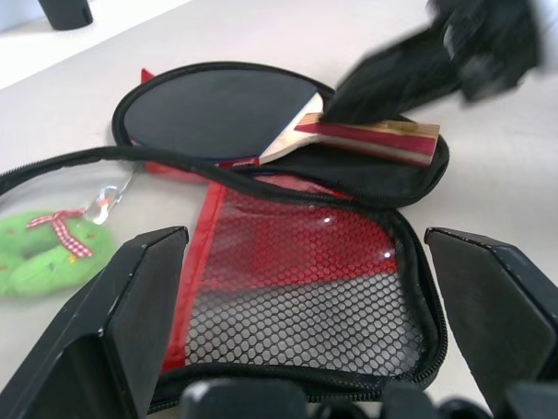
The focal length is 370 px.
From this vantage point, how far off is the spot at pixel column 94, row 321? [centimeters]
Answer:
6.0 centimeters
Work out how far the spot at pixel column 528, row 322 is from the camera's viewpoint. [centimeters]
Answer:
6.4 centimeters
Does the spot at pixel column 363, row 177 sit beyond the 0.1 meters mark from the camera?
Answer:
yes
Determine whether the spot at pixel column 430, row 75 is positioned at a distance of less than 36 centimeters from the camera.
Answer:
yes
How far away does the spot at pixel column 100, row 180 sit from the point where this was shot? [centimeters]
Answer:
22.8 centimeters
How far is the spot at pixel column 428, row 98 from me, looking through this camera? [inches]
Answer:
7.5 inches
